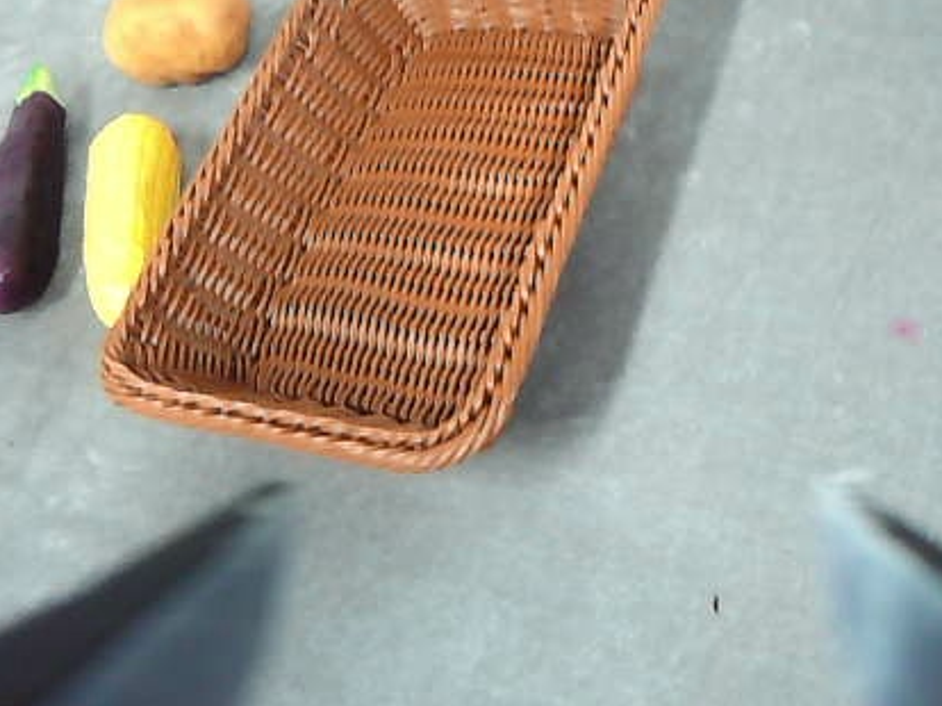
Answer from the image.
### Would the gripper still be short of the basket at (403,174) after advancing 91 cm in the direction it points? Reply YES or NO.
NO

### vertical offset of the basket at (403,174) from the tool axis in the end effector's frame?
The up/down offset of the basket at (403,174) from the tool axis, in the tool frame, is 0.051 m down.

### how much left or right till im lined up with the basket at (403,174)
Measured sideways from the fingers, the position of the basket at (403,174) is 0.086 m left.

